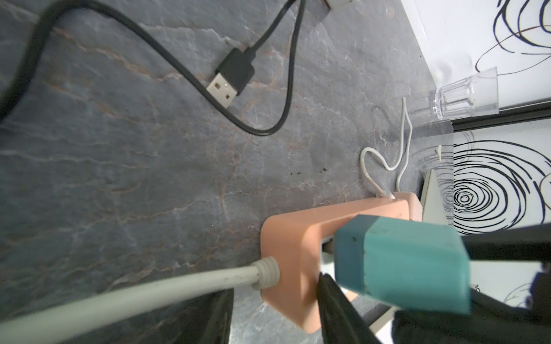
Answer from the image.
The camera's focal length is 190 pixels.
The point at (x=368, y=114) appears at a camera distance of 19.2 cm.
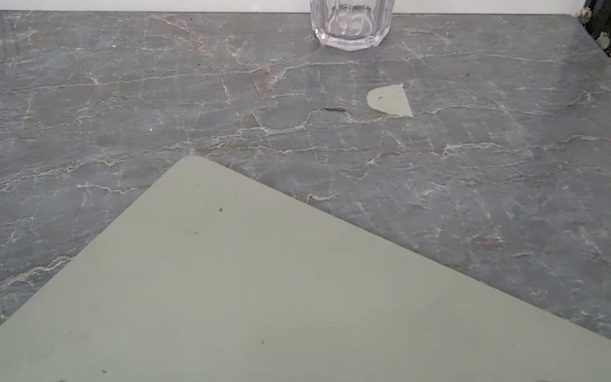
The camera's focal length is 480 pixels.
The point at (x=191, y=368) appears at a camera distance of 19.9 cm.
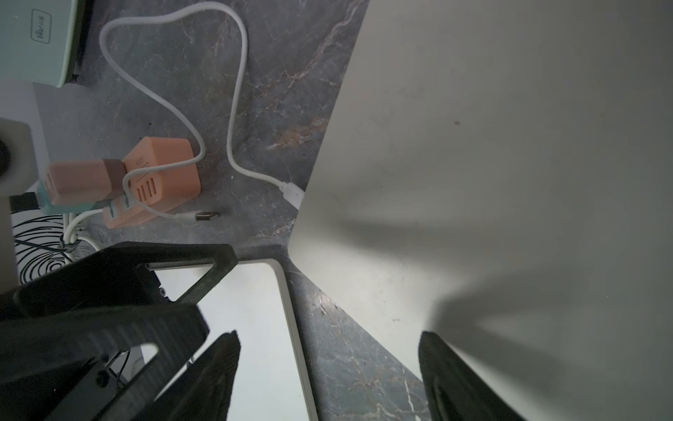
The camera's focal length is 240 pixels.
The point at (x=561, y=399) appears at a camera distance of 8.3 cm.
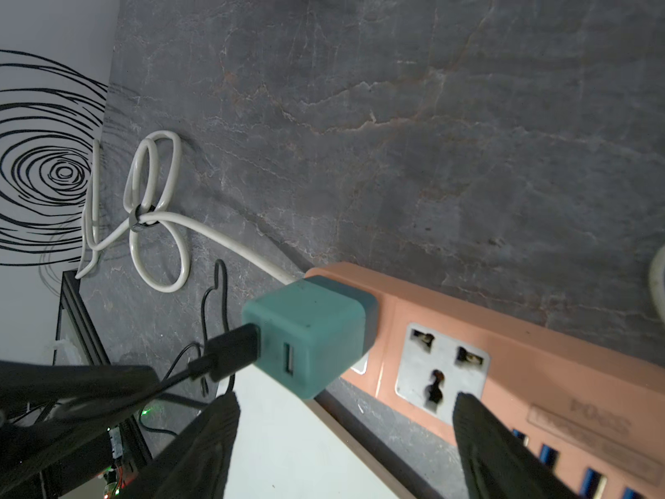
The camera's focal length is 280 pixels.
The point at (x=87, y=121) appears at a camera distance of 46.0 cm.
